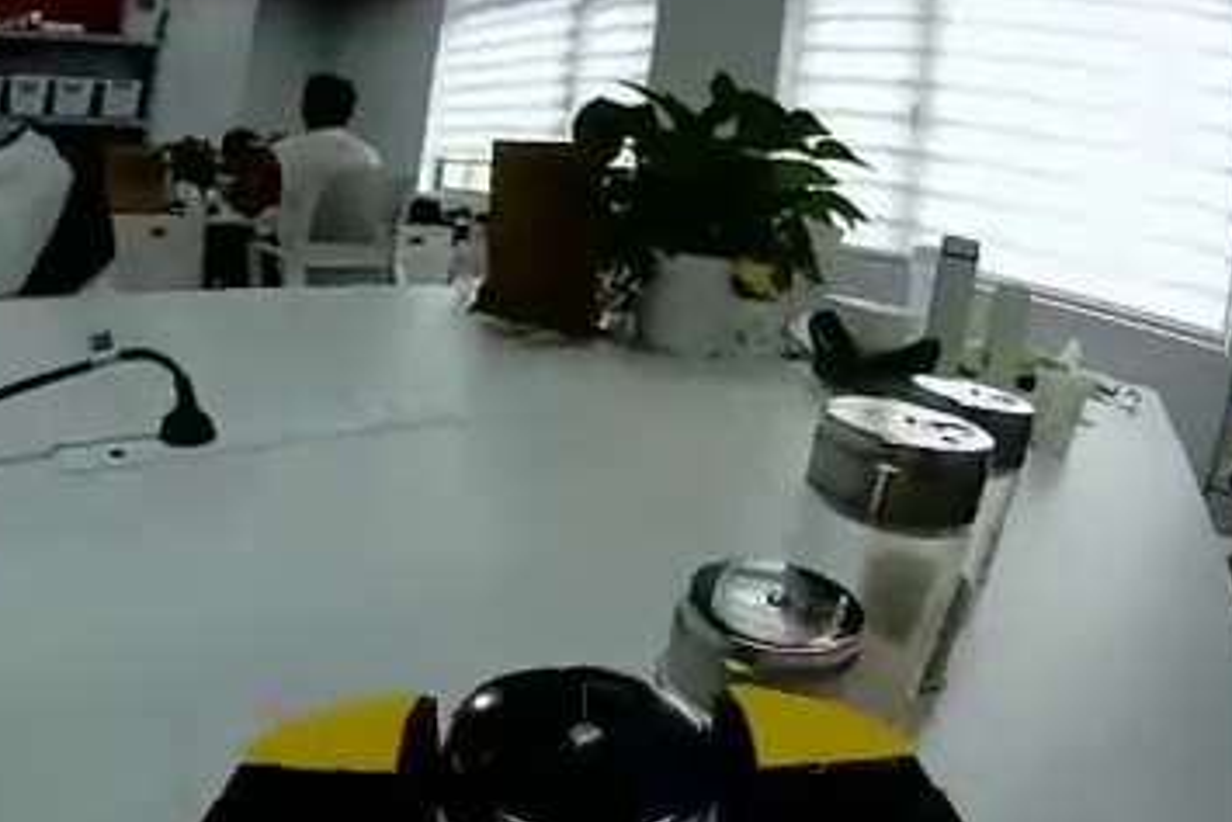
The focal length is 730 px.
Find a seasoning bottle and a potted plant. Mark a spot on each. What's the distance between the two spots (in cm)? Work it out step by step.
Seasoning bottle: pixel (893, 469), depth ≈ 17.4 cm
Potted plant: pixel (716, 185), depth ≈ 86.4 cm
Difference across the image ≈ 27.0 cm
Depth difference = 86.4 - 17.4 = 69.0 cm
Straight-line distance = √(difference across the image² + depth difference²) = √(27.0² + 69.0²) = 74.1 cm
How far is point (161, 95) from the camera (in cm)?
395.3
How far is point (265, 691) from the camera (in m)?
0.21
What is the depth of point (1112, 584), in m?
0.36
